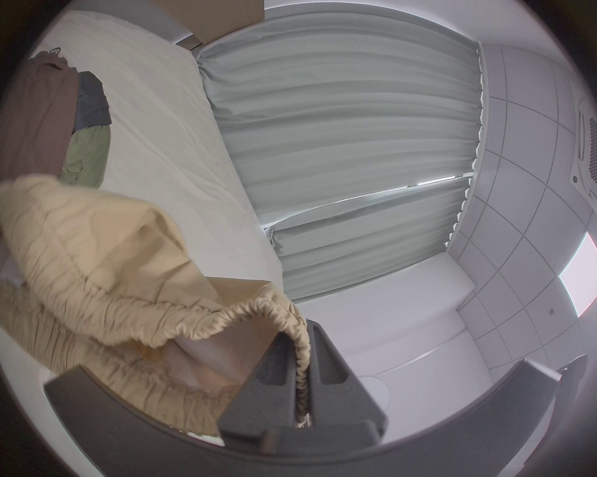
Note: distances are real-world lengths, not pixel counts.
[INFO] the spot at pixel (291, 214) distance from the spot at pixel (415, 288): 2.04 m.
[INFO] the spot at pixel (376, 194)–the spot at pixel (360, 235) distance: 0.46 m.
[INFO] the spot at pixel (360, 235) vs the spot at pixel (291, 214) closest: The spot at pixel (291, 214).
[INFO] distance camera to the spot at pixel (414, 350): 1.79 m.
